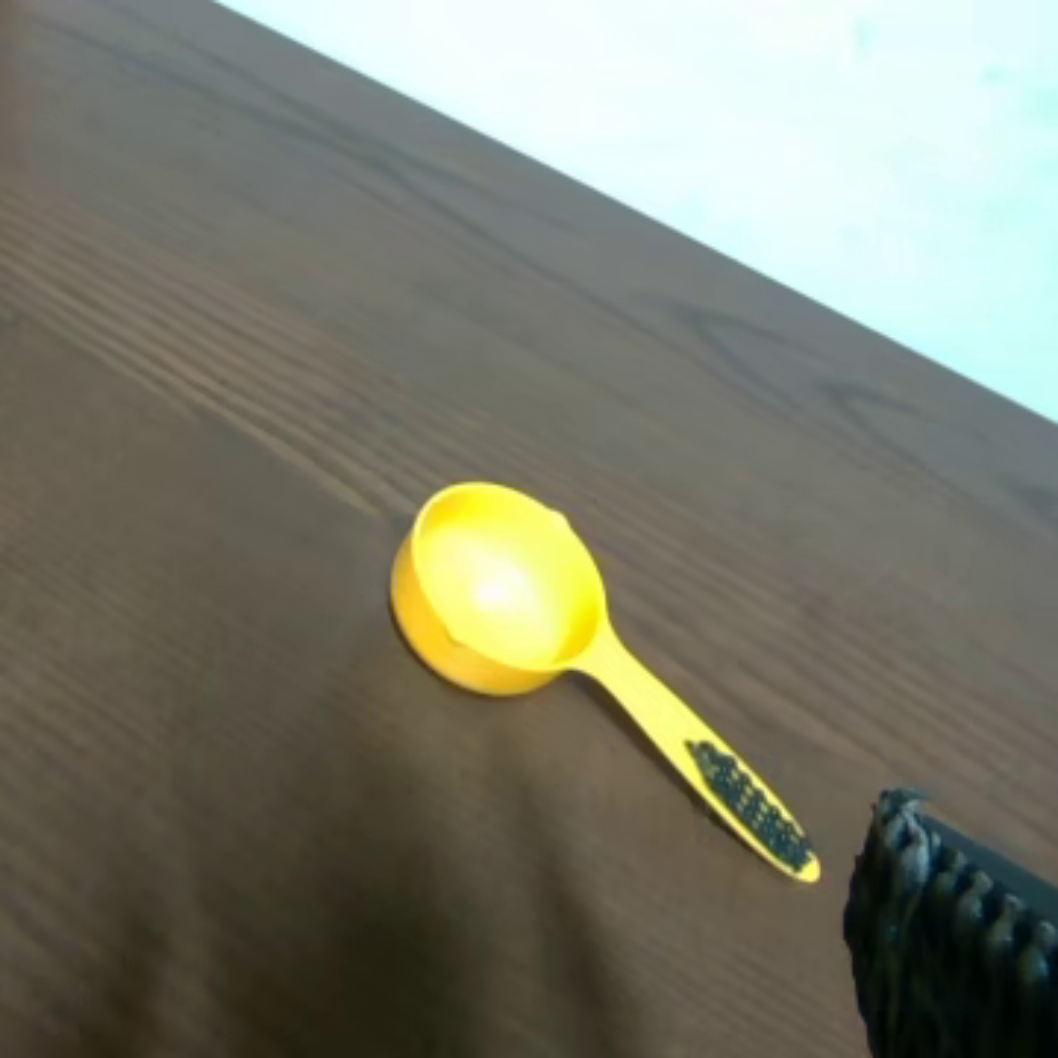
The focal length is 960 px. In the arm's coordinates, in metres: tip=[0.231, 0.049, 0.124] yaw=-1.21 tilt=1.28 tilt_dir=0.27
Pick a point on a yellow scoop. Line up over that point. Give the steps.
Yellow scoop: at (504, 592)
Where the gripper would land: below the image
Gap right in the image ≈ 0.065 m
Gap up in the image ≈ 0.159 m
Image right, in the arm's axes = (cos(yaw), sin(yaw)) = (cos(-1.21), sin(-1.21)) = (0.353, -0.936)
Image up, in the arm's axes = (-sin(yaw), cos(yaw)) = (0.936, 0.353)
Move = gap right · image right + gap up · image up = 0.065 · (0.353, -0.936) + 0.159 · (0.936, 0.353) = (0.172, -0.005) m
New position = tip + move = (0.231, 0.049) + (0.172, -0.005) = (0.403, 0.044) m
Length of the move = √(0.172² + (-0.005)²) = 0.172 m
Lined up before the move (within 0.02 m)? 0.172 ≥ 0.02, so no
